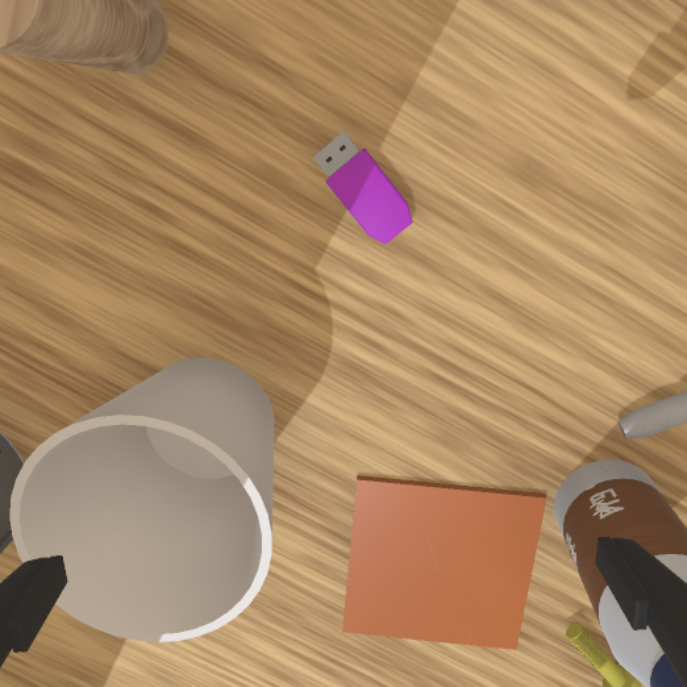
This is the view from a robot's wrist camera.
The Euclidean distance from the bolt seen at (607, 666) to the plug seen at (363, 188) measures 230 millimeters.
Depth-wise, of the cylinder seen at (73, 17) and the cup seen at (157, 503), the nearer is the cylinder.
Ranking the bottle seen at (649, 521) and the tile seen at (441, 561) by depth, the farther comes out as the tile.
